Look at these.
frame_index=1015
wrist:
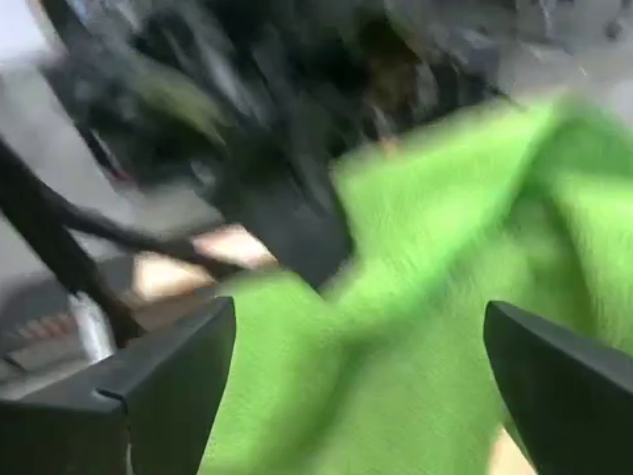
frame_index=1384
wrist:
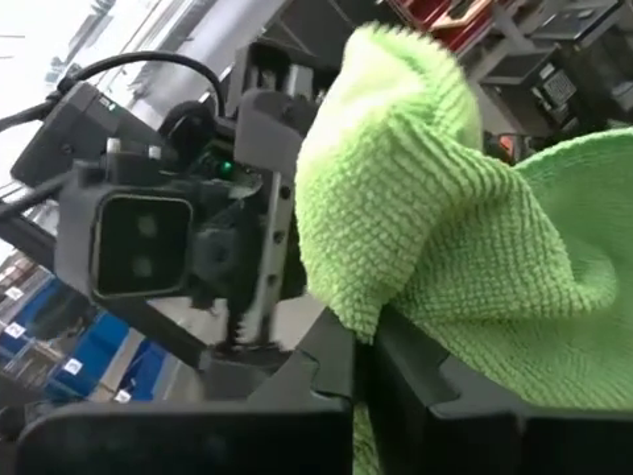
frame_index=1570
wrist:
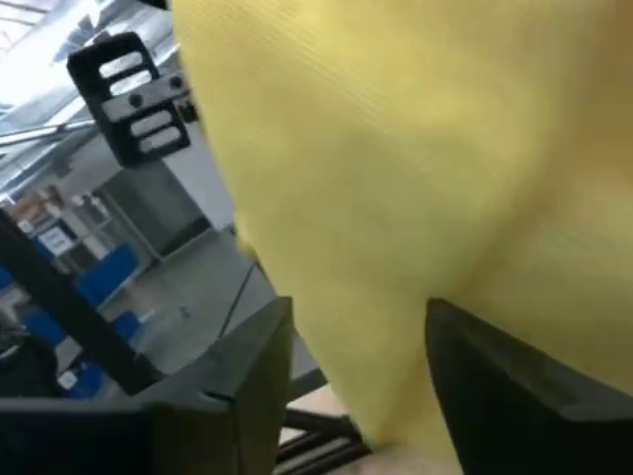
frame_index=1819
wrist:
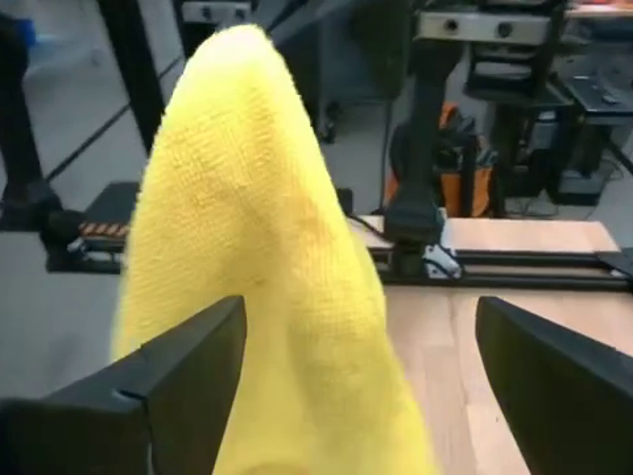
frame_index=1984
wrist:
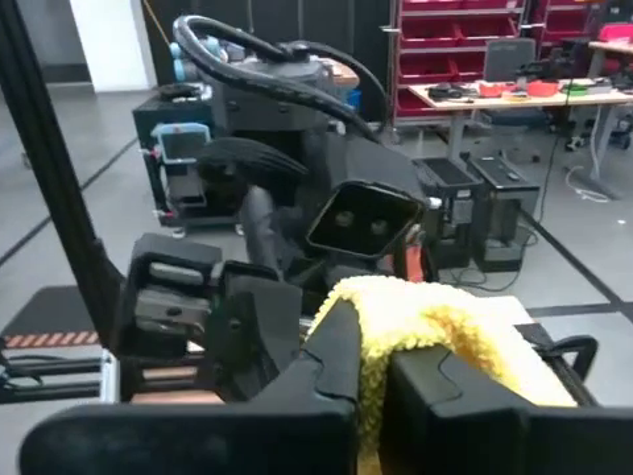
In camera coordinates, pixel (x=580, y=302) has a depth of 213.8cm.
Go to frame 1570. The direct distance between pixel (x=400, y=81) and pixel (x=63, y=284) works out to 54.9cm.
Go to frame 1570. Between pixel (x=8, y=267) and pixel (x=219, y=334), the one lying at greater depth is pixel (x=219, y=334).
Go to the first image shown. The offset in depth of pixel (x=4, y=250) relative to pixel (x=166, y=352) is 246.3cm.
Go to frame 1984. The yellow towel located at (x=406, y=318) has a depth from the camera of 8.4cm.
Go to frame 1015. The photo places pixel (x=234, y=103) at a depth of 16.2cm.
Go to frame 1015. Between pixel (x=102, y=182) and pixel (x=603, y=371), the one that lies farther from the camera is pixel (x=102, y=182).
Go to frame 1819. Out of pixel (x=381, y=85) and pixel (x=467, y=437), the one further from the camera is pixel (x=467, y=437).
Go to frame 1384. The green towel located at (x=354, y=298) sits 8.9cm from the camera.
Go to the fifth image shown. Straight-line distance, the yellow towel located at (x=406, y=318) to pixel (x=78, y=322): 250.5cm.
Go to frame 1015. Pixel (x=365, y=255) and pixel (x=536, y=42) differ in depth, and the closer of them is pixel (x=365, y=255).
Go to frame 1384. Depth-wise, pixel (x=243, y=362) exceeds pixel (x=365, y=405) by 9.2cm.
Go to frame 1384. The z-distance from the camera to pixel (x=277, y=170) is 17.0cm.
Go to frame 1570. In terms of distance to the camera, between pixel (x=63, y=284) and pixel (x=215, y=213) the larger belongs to pixel (x=215, y=213).
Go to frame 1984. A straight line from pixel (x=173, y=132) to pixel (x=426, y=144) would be 252.8cm long.
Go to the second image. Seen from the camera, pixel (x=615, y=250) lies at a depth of 13.6cm.
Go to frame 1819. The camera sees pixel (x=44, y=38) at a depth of 410.3cm.
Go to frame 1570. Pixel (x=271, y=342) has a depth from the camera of 7.8cm.
